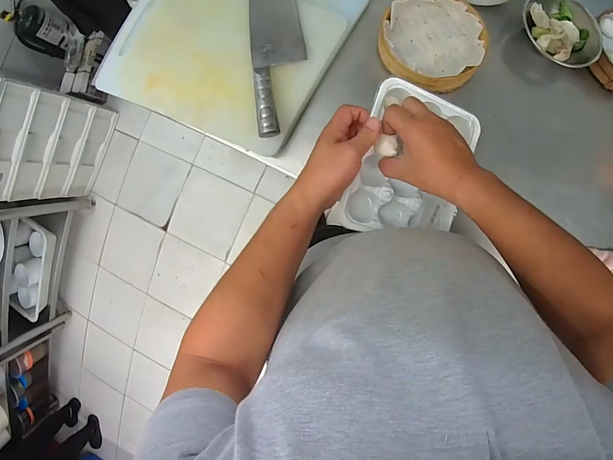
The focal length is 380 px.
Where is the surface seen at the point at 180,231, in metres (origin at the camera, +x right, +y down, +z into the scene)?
(-0.544, -0.001, 1.550)

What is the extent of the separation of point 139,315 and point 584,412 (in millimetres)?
1759

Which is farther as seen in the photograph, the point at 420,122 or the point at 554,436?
the point at 420,122

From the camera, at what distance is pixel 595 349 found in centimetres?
27.2

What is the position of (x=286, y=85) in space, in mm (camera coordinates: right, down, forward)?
(-36, -217, 537)

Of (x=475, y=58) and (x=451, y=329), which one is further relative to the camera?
(x=475, y=58)

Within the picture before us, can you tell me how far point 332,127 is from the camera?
0.481 meters

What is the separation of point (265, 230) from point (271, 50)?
0.967 ft

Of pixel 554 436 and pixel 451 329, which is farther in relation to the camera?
pixel 451 329

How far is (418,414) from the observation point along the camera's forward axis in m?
0.204

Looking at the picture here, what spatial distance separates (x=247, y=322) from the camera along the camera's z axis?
0.404 m

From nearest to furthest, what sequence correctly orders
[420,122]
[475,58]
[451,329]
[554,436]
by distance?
[554,436]
[451,329]
[420,122]
[475,58]

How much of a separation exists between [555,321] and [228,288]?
0.366m

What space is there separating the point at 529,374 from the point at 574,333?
162 millimetres

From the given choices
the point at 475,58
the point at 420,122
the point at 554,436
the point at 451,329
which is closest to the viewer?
the point at 554,436

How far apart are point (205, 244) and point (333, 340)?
4.357 ft

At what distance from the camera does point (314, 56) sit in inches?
21.09

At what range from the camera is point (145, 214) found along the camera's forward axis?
1.566m

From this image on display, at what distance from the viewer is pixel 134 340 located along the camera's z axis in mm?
1622

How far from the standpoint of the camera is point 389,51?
1.661 ft

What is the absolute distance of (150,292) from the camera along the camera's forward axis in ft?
5.237

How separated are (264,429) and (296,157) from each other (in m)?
0.454

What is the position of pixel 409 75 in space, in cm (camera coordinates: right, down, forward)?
(14.0, -22.9, 49.9)
